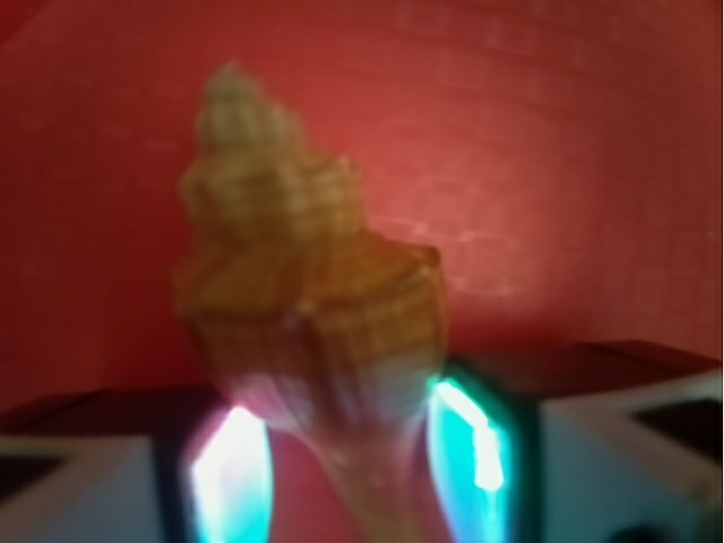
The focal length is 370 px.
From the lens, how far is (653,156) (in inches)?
3.01

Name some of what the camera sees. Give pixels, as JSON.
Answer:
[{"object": "shell", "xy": [307, 294]}]

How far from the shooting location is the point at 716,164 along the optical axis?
7.7 centimetres

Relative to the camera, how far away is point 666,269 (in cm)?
7.8

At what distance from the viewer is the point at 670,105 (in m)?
0.076

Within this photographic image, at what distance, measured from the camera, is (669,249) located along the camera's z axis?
0.078 m

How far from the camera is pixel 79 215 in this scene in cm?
7.1
